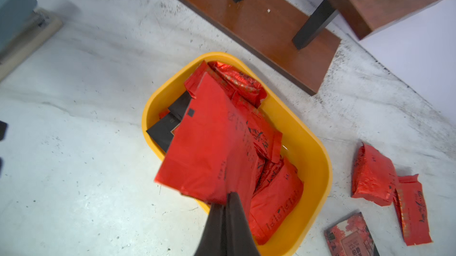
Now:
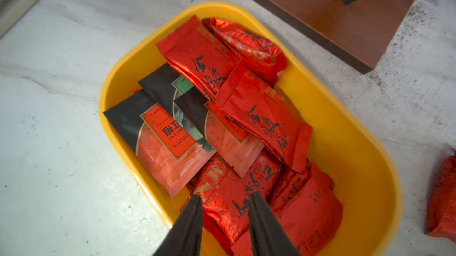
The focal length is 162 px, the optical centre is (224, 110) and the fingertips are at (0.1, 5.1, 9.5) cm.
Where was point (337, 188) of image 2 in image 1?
[299, 172]
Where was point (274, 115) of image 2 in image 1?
[258, 126]
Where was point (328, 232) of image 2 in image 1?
[296, 198]
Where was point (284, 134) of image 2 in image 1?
[265, 138]
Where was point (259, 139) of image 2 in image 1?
[251, 143]
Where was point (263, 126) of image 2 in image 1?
[253, 134]
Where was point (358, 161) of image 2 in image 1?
[310, 153]
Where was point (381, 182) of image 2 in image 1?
[323, 164]
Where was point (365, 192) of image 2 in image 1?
[315, 171]
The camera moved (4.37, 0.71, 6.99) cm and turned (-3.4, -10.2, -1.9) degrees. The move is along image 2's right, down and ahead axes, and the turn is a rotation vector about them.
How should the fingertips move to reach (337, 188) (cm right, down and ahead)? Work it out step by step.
Match in image 1: (299, 172)
Lens distortion: small
With the camera's turn undone = (299, 172) rotated by (3.4, 10.2, 1.9) degrees = (333, 170)
Shift in y = 170 - 188 = -18 px
Pixels from centre = 170 - 110 = 60 px
Depth = (focal length · move down - pixels from centre · move ahead) / shift = (162 · 0.71 - 60 · 6.99) / (-18) = (115.02 - 419.4) / (-18) = -304.38 / (-18) = 16.9 cm
Right of the camera ≈ 11.9 cm
Down from the camera ≈ 7.6 cm
From the fingertips = (right, down, depth) - fingertips = (11.9, 7.6, 16.9) - (0.1, 5.1, 9.5) = (11.8, 2.5, 7.4) cm
Between the fingers? no
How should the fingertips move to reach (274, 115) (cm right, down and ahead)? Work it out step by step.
Match in image 1: (258, 126)
Lens distortion: small, but non-square pixels can throw off triangulation
Depth ≈ 15.6 cm
Right of the camera = (x - centre x) · depth / focal length = (274 - 224) · 15.6 / 162 = 4.8 cm
Down from the camera = (y - centre y) · depth / focal length = (115 - 110) · 15.6 / 162 = 0.5 cm
From the fingertips = (right, down, depth) - fingertips = (4.8, 0.5, 15.6) - (0.1, 5.1, 9.5) = (4.7, -4.6, 6.1) cm
Between the fingers? no
